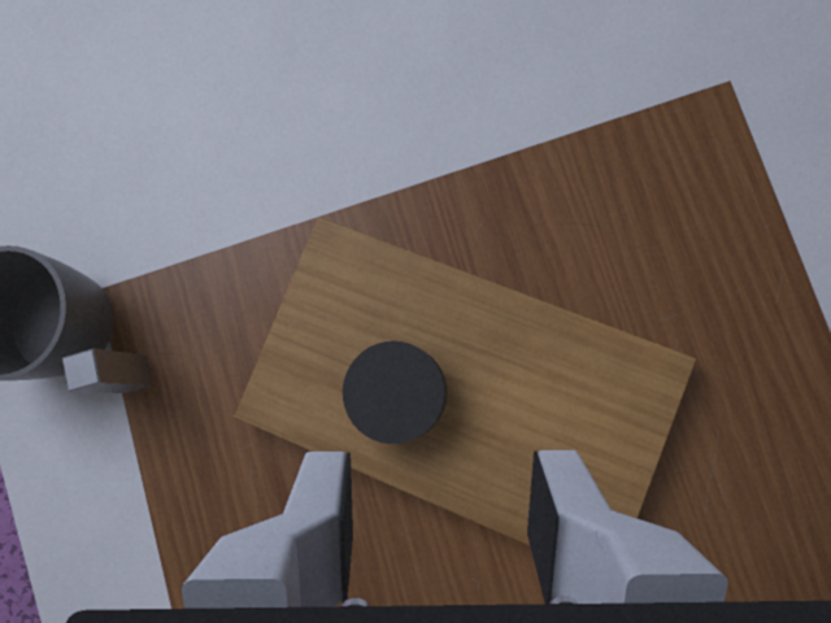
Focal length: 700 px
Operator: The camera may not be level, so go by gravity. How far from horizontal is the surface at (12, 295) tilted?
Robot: Approx. 82 deg.
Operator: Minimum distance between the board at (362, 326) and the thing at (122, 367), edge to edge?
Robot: Approx. 0.055m.
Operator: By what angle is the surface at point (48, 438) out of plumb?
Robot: Approx. 90 deg.
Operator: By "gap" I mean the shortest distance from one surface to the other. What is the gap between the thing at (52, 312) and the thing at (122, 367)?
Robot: Approx. 0.007m.
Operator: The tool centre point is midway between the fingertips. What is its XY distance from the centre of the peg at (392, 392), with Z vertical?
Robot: Approx. 0.044m.
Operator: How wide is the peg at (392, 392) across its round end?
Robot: Approx. 0.048m.
